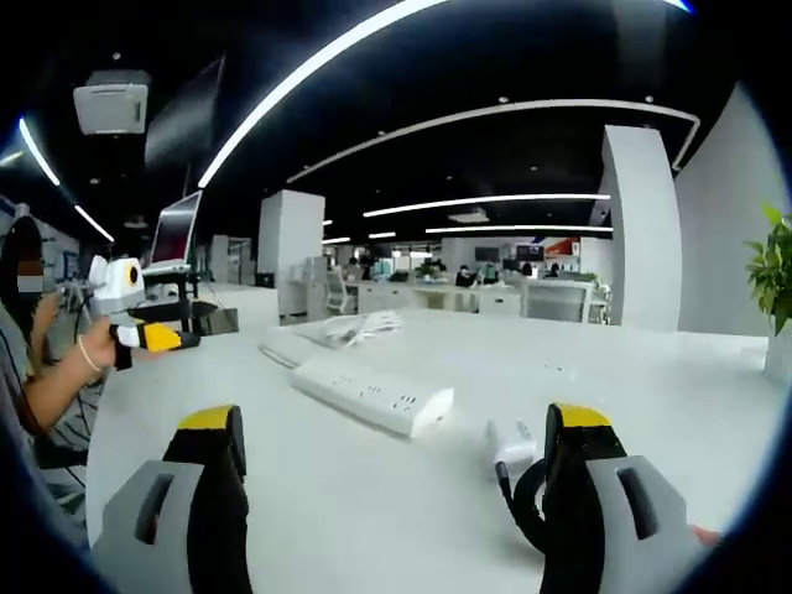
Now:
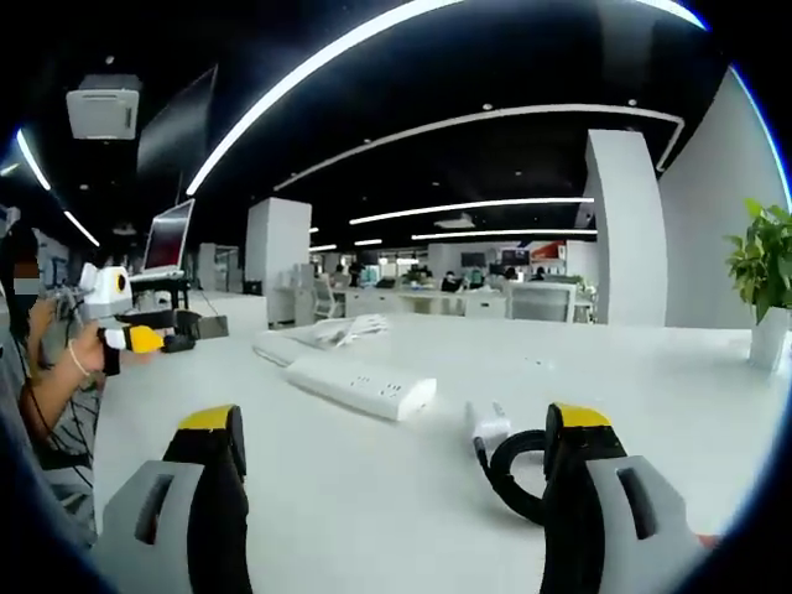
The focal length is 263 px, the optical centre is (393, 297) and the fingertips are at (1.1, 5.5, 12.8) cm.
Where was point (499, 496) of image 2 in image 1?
[521, 530]
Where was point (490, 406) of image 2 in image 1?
[514, 426]
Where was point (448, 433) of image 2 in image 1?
[465, 452]
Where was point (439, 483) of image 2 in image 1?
[455, 511]
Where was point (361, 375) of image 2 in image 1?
[372, 385]
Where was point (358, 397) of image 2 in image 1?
[368, 409]
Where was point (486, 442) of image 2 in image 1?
[510, 468]
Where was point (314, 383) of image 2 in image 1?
[323, 390]
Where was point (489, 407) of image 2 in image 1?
[513, 427]
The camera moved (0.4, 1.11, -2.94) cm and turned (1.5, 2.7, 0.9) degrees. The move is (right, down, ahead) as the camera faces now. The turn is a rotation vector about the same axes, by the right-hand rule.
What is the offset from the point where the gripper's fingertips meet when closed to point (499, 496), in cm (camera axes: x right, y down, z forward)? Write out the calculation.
Same point in image 1: (521, 530)
Lens distortion: too large to triangulate
Depth by eye ≈ 14.7 cm
Right of the camera ≈ 8.2 cm
Down from the camera ≈ 15.3 cm
From the fingertips = (right, down, depth) − fingertips = (8.2, 15.3, 14.7) − (1.1, 5.5, 12.8) = (7.1, 9.8, 1.9) cm
Between the fingers? no
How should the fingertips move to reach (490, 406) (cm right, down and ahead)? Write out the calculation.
Same point in image 1: (514, 426)
Lens distortion: too large to triangulate
Depth by eye ≈ 21.5 cm
Right of the camera ≈ 8.9 cm
Down from the camera ≈ 10.0 cm
From the fingertips = (right, down, depth) − fingertips = (8.9, 10.0, 21.5) − (1.1, 5.5, 12.8) = (7.8, 4.5, 8.7) cm
Between the fingers? no
